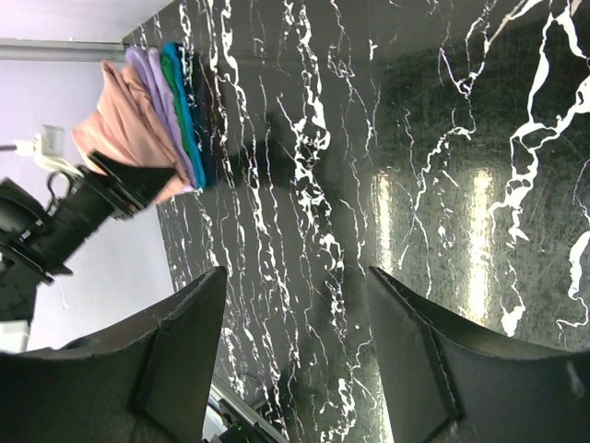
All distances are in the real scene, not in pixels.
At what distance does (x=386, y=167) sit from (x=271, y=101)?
171mm

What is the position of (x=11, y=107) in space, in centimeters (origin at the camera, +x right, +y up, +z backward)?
(-51.7, 21.2, -64.3)

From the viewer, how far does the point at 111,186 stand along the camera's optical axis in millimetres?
481

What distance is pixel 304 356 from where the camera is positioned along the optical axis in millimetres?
503

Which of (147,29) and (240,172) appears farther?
(147,29)

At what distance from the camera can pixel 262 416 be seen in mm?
668

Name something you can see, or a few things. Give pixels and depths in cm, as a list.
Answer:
- lavender t-shirt (152, 85): 54.5 cm
- teal t-shirt (185, 120): 55.3 cm

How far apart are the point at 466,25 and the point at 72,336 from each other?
87.7 centimetres

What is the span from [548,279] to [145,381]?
26.9 cm

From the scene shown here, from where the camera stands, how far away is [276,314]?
1.739 feet

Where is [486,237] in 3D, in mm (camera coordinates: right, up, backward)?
(142, -9, -272)

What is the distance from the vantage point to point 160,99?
1.809 ft

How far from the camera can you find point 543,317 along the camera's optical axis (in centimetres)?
25.6

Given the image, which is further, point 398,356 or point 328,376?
point 328,376

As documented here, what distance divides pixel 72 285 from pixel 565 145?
0.848 m

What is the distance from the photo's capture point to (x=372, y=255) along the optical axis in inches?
14.24

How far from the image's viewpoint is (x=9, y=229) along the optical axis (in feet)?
1.344
